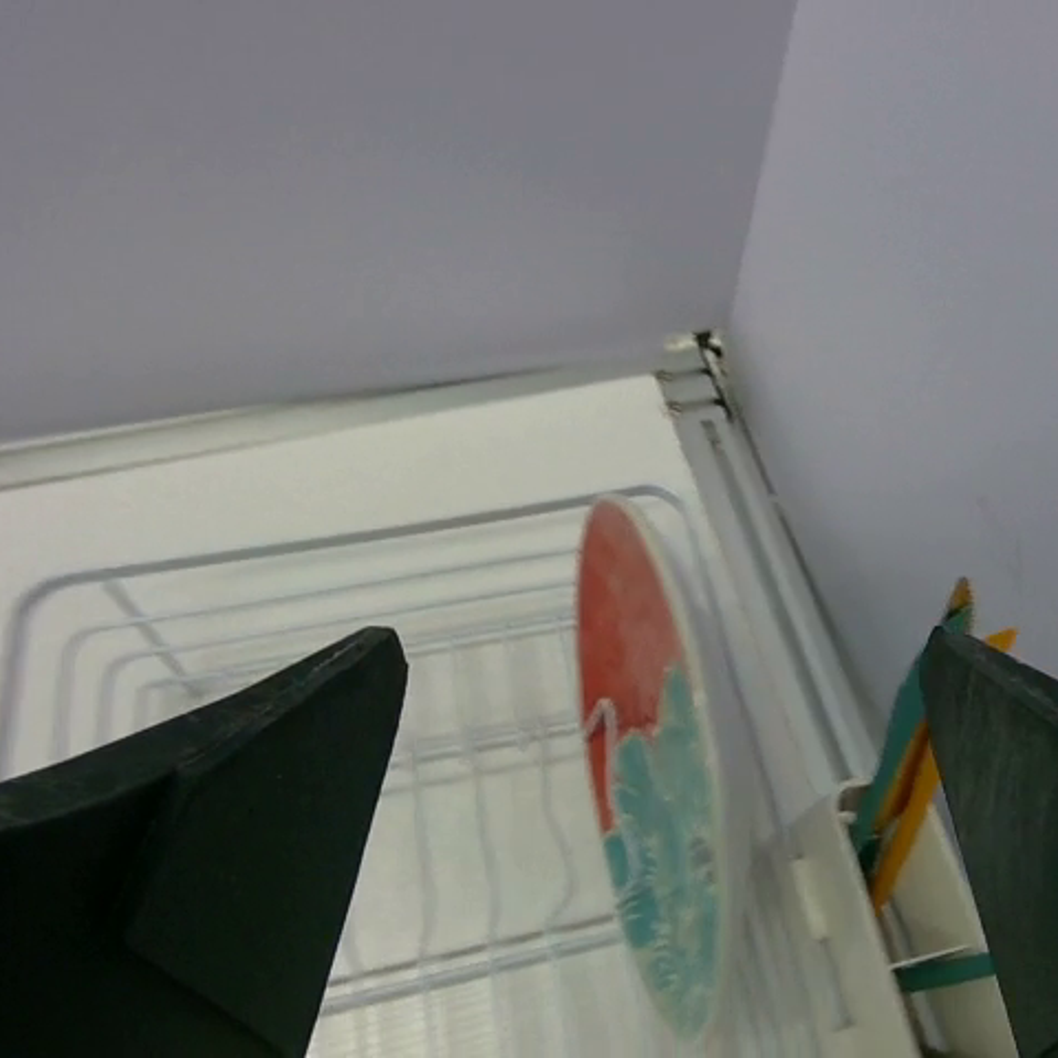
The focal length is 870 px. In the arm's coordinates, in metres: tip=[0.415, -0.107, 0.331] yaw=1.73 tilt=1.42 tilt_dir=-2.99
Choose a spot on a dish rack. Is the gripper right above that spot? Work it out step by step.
Dish rack: at (483, 948)
Spot straight below the gripper: (603, 921)
Gap right in the image: about -0.057 m
Gap up in the image: about -0.013 m
Image right, in the arm's axes = (cos(yaw), sin(yaw)) = (cos(1.73), sin(1.73)) = (-0.159, 0.987)
Image up, in the arm's axes = (-sin(yaw), cos(yaw)) = (-0.987, -0.159)
Move = gap right * image right + gap up * image up = -0.057 * (-0.159, 0.987) + (-0.013) * (-0.987, -0.159) = (0.022, -0.054) m
Goal = tip + move = (0.415, -0.107) + (0.022, -0.054) = (0.437, -0.161) m
Distance to move = sqrt(0.022^2 + (-0.054)^2) = 0.058 m
Lined up (within 0.02 m)? 0.058 >= 0.02, so no
